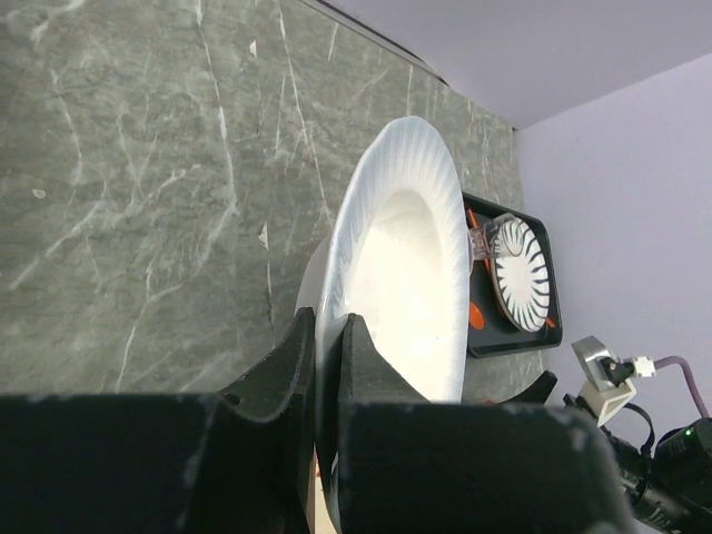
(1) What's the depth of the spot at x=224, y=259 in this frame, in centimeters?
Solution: About 38 cm from the camera.
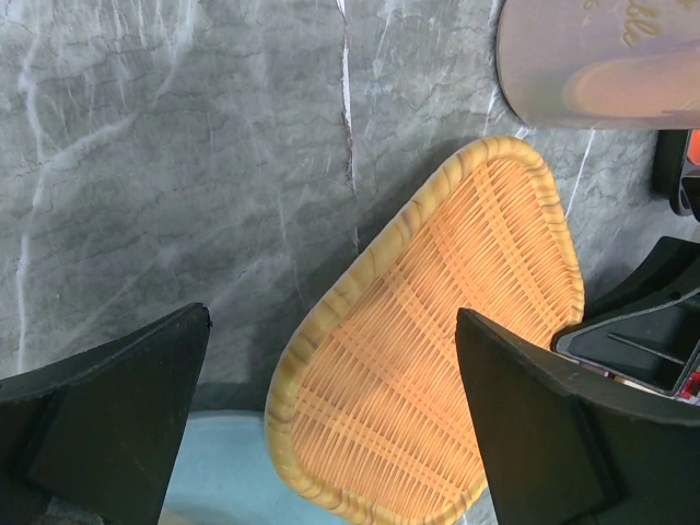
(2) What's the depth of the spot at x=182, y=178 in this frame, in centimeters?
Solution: About 15 cm from the camera.
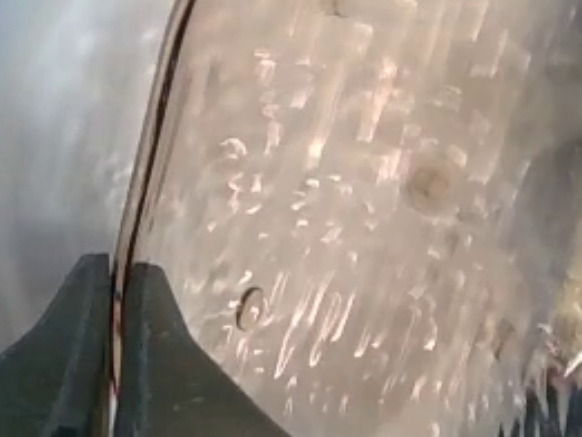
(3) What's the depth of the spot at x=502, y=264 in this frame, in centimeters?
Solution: About 21 cm from the camera.
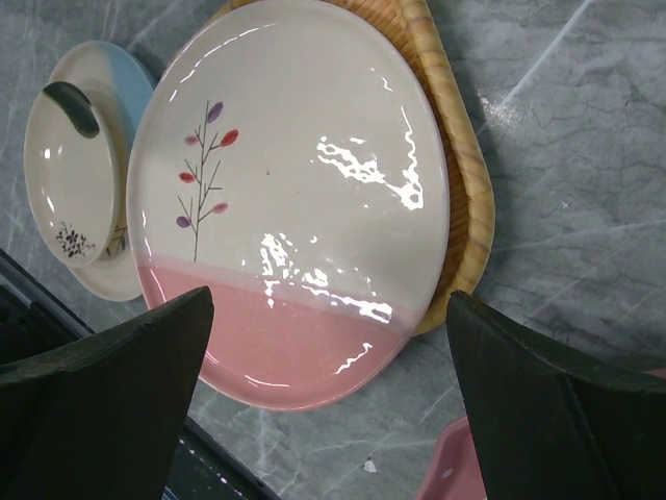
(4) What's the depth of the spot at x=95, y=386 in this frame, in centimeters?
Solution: About 8 cm from the camera.
